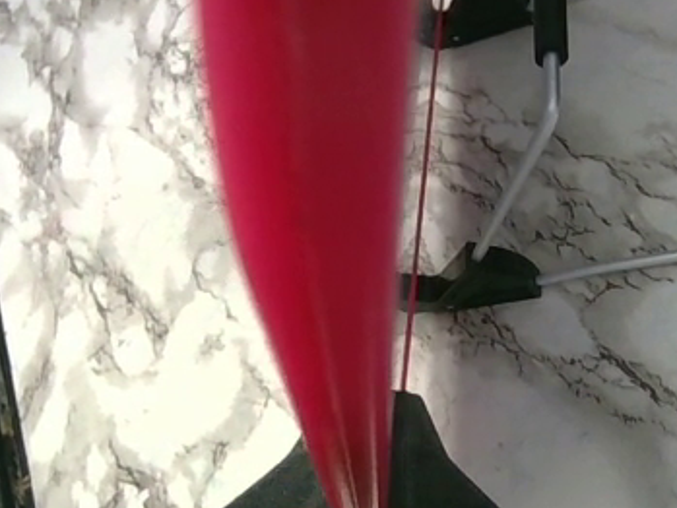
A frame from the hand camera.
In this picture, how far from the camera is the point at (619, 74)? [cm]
roughly 34.6 centimeters

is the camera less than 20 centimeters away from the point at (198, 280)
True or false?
false

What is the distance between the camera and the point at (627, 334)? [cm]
roughly 29.2 centimeters

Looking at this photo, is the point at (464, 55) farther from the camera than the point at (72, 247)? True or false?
false

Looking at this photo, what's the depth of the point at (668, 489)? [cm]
roughly 25.9 centimeters

